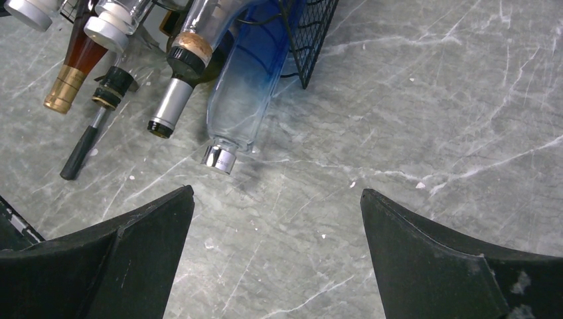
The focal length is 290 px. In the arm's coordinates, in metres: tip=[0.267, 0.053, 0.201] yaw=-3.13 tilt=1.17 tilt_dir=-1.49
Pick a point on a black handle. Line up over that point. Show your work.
Black handle: pixel (69, 173)
Where the gripper would land: (311, 222)
Error right in the picture ≈ -0.333 m
Error up in the picture ≈ 0.070 m
Picture right, in the arm's axes = (cos(yaw), sin(yaw)) = (cos(-3.13), sin(-3.13)) = (-1.000, -0.012)
Picture up, in the arm's axes = (-sin(yaw), cos(yaw)) = (0.012, -1.000)
Move = error right × picture right + error up × picture up = -0.333 × (-1.000, -0.012) + 0.070 × (0.012, -1.000) = (0.334, -0.066) m
Goal = tip + move = (0.267, 0.053) + (0.334, -0.066) = (0.601, -0.013) m
Distance to move = √(0.334² + (-0.066)²) = 0.340 m
Lined up to begin with (within 0.02 m)? 0.340 ≥ 0.02, so no
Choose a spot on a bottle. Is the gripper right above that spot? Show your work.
Bottle: pixel (85, 51)
Where the gripper would land: (311, 222)
Error right in the picture ≈ -0.305 m
Error up in the picture ≈ 0.233 m
Picture right, in the arm's axes = (cos(yaw), sin(yaw)) = (cos(-3.13), sin(-3.13)) = (-1.000, -0.012)
Picture up, in the arm's axes = (-sin(yaw), cos(yaw)) = (0.012, -1.000)
Move = error right × picture right + error up × picture up = -0.305 × (-1.000, -0.012) + 0.233 × (0.012, -1.000) = (0.308, -0.229) m
Goal = tip + move = (0.267, 0.053) + (0.308, -0.229) = (0.575, -0.176) m
Distance to move = √(0.308² + (-0.229)²) = 0.384 m
Lined up (within 0.02 m)? 0.384 ≥ 0.02, so no
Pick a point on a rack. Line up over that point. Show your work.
Rack: pixel (307, 36)
Where the gripper would land: (311, 222)
Error right in the picture ≈ 0.002 m
Error up in the picture ≈ 0.247 m
Picture right, in the arm's axes = (cos(yaw), sin(yaw)) = (cos(-3.13), sin(-3.13)) = (-1.000, -0.012)
Picture up, in the arm's axes = (-sin(yaw), cos(yaw)) = (0.012, -1.000)
Move = error right × picture right + error up × picture up = 0.002 × (-1.000, -0.012) + 0.247 × (0.012, -1.000) = (0.001, -0.247) m
Goal = tip + move = (0.267, 0.053) + (0.001, -0.247) = (0.268, -0.194) m
Distance to move = √(0.001² + (-0.247)²) = 0.247 m
Lined up to begin with (within 0.02 m)? 0.247 ≥ 0.02, so no
